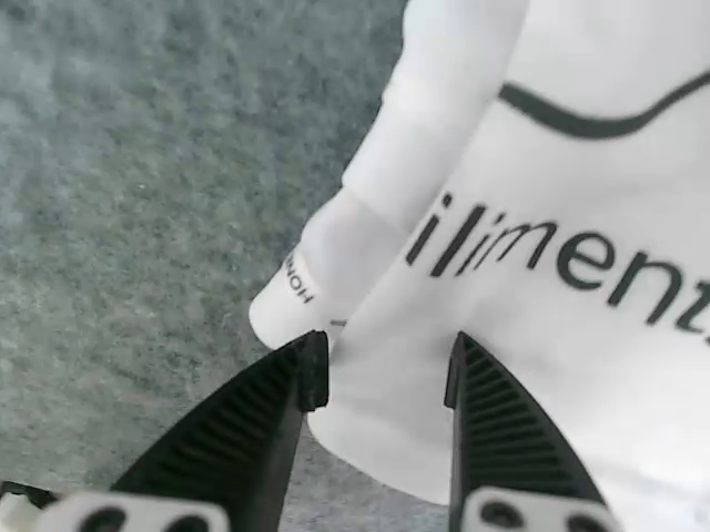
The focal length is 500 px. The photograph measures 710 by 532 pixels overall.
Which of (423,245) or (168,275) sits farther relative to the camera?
(168,275)

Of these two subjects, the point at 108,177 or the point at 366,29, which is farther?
the point at 108,177

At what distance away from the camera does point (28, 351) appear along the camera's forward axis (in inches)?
7.08

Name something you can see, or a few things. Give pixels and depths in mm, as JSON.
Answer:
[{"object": "white shirt", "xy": [531, 165], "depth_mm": 110}]

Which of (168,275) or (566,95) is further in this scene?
(168,275)

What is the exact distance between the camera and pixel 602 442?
141 mm

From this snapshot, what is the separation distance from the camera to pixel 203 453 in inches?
3.45

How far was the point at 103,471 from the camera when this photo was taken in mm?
215

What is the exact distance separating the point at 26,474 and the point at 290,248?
0.615 feet

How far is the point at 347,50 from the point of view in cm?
11.0

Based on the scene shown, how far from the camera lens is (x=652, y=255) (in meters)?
0.120

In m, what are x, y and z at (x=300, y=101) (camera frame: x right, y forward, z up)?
(-0.015, 0.117, 0.039)

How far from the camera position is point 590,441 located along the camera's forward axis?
141 millimetres

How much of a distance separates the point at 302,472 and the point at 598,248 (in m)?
0.139

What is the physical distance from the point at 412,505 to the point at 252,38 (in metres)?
0.174

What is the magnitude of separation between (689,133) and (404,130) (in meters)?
0.059

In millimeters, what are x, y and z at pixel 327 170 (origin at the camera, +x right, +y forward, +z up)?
(-9, 126, 24)

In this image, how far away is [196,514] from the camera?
7.3 centimetres
